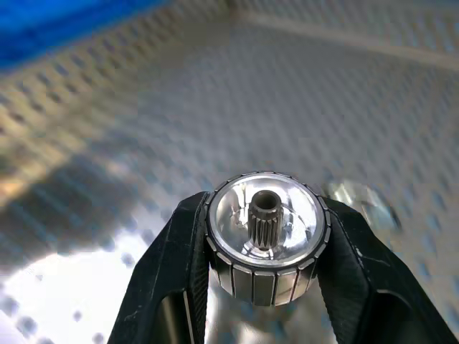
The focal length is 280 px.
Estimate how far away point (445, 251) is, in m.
0.141
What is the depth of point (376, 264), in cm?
6.2
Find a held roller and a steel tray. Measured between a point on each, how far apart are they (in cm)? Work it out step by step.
Held roller: pixel (265, 240), depth ≈ 7.7 cm
Steel tray: pixel (107, 142), depth ≈ 20.5 cm
Difference across the image ≈ 10.3 cm
Depth difference = 20.5 − 7.7 = 12.8 cm
Distance = √(difference across the image² + depth difference²) = √(10.3² + 12.8²) = 16.4 cm
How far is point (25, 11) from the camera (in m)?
0.203
